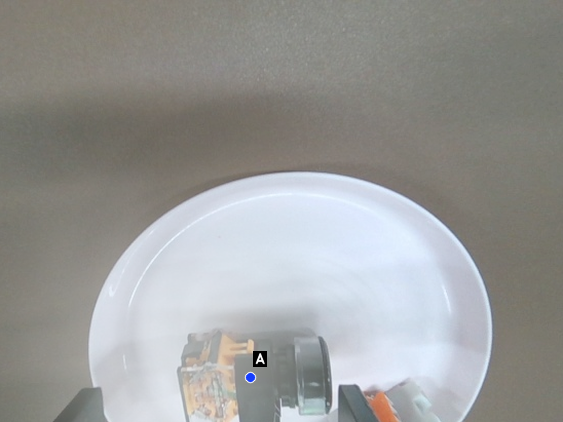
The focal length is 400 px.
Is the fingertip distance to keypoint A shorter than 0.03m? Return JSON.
{"result": true}

